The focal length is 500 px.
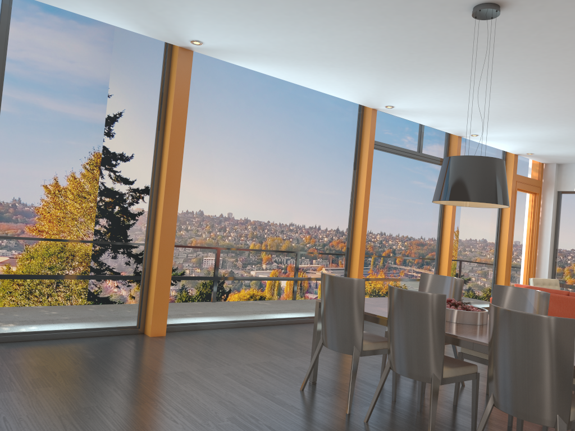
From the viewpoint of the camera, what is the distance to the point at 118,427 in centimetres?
301

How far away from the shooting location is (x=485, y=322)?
3.71 metres

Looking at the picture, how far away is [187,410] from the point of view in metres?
3.38

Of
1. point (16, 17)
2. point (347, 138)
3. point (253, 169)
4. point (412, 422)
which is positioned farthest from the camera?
point (347, 138)

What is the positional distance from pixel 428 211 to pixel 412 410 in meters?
5.20

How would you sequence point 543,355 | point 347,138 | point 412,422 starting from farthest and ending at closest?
point 347,138
point 412,422
point 543,355

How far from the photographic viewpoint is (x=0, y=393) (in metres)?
3.38

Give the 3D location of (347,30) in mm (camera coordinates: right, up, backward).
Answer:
(548, 1660, -4560)

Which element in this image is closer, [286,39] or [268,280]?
[286,39]

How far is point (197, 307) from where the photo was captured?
19.2 ft

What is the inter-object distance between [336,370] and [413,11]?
324 centimetres

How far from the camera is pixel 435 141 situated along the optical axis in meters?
8.60

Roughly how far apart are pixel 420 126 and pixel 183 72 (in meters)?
4.42

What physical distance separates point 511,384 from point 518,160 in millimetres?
8484

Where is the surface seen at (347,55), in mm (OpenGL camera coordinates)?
(631, 1631, -5206)

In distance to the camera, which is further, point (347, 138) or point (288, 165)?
point (347, 138)

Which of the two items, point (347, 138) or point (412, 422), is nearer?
point (412, 422)

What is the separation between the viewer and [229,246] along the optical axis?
20.0 feet

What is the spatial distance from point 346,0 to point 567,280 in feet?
29.0

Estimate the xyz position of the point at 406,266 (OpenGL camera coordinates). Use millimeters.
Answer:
(1960, -920, -8220)

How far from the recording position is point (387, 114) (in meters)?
7.81

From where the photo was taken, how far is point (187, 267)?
5.77 meters

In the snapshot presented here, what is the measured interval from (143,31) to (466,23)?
3100 mm
